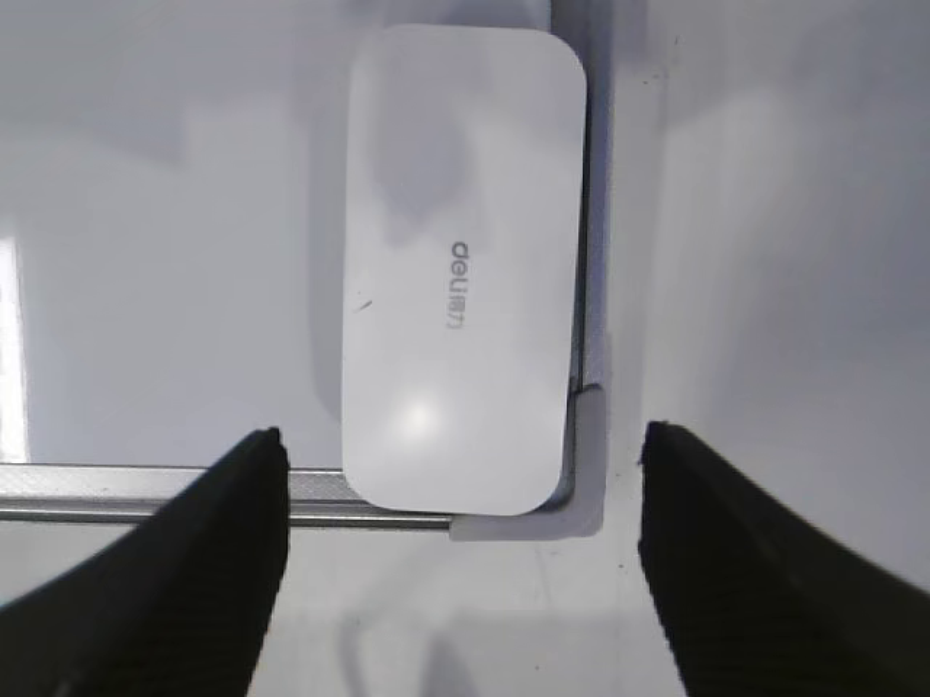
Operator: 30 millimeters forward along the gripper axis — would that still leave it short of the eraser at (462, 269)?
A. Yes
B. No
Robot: A. Yes
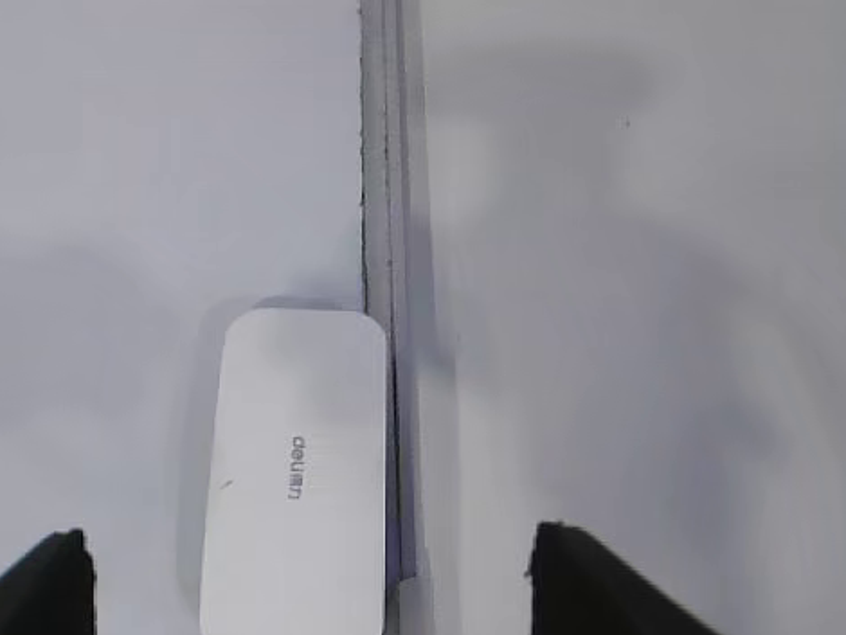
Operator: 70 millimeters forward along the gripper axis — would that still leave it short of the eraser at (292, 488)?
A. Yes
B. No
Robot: A. Yes
